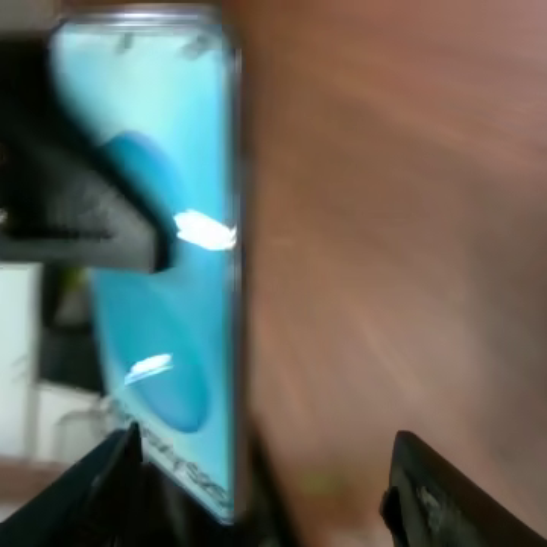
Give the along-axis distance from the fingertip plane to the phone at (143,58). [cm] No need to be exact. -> ~6cm.
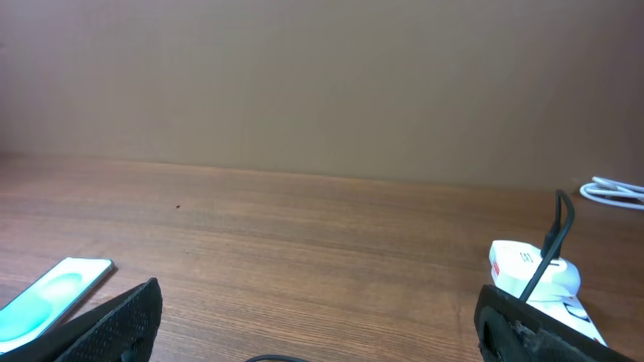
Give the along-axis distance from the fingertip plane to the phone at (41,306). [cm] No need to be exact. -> ~18cm.
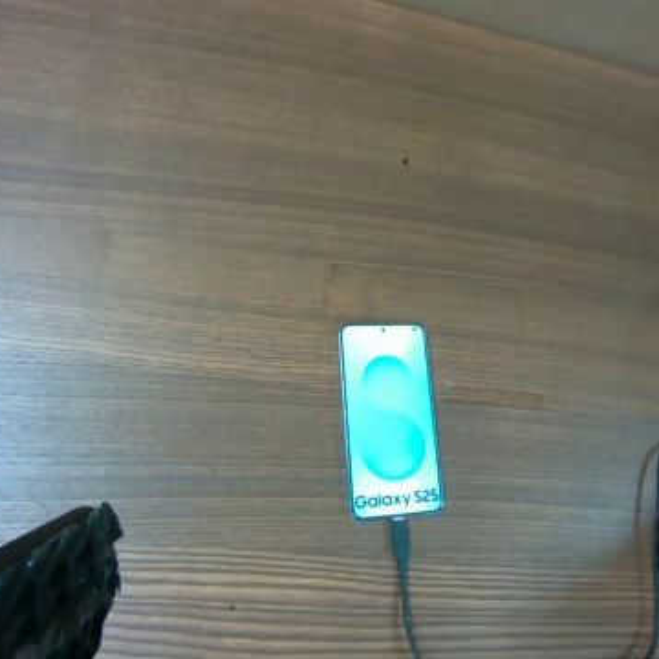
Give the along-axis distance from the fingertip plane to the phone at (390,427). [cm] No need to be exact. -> ~30cm.
